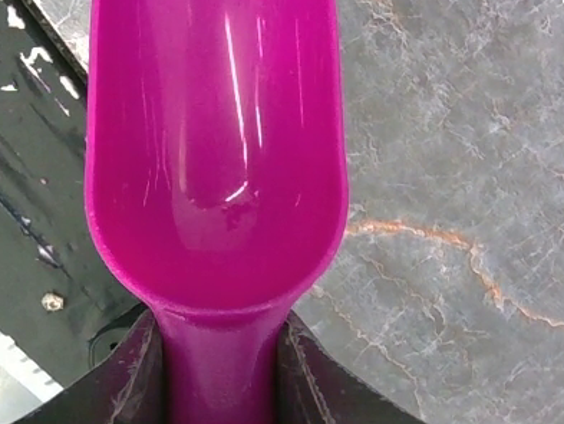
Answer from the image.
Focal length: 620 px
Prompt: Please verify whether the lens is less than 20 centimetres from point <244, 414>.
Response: Yep

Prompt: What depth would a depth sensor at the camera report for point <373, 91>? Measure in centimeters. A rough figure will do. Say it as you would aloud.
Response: Twenty-nine centimetres

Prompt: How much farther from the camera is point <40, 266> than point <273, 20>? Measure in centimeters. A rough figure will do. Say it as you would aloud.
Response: Fourteen centimetres

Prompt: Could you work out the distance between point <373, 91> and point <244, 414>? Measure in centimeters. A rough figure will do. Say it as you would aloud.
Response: Twenty centimetres

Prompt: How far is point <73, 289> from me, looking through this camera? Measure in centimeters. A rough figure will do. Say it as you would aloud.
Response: Thirty-one centimetres

